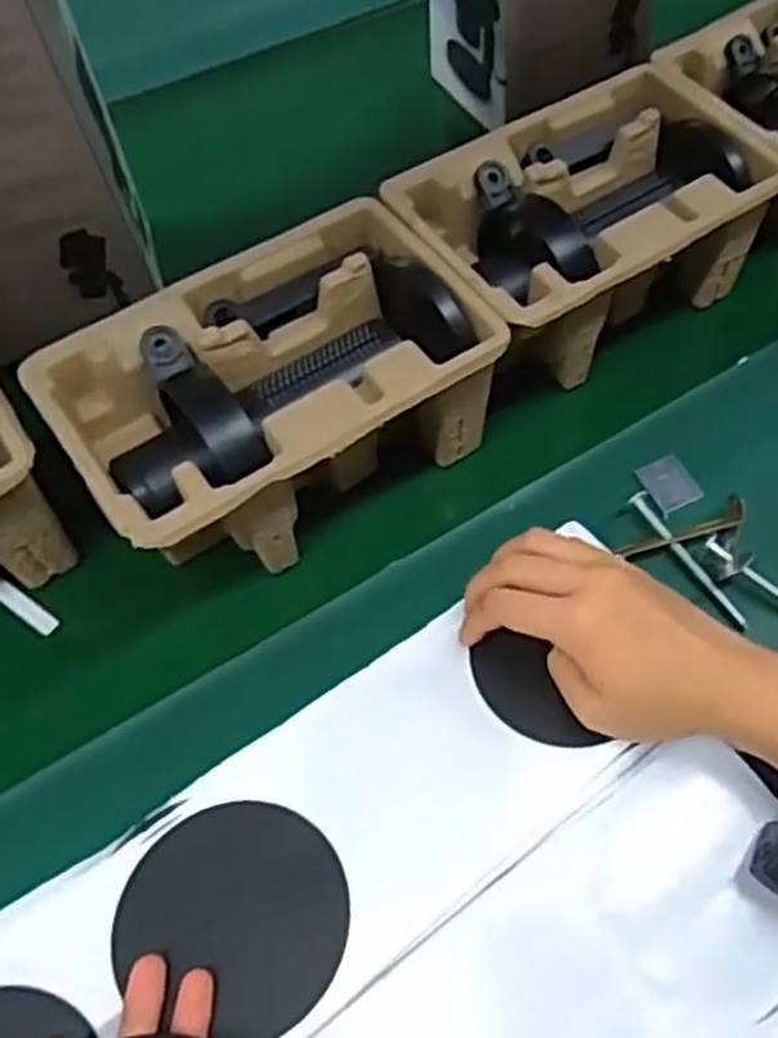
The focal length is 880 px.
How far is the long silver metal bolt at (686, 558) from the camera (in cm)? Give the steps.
Endpoints: (630, 496), (744, 631)
Physical size ~ 10.4 cm
Size in pixels = sqrt((744 - 630)**2 + (631 - 496)**2) = 177 px
Distance from the camera = focal length * physical size / size in pixels = 880 * 10.4 / 177 = 51.7 cm
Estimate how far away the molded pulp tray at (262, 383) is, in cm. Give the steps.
Endpoints: (95, 503), (457, 276)
Physical size ~ 24.9 cm
Size in pixels = sqrt((457 - 95)**2 + (503 - 276)**2) = 427 px
Distance from the camera = focal length * physical size / size in pixels = 880 * 24.9 / 427 = 51.3 cm
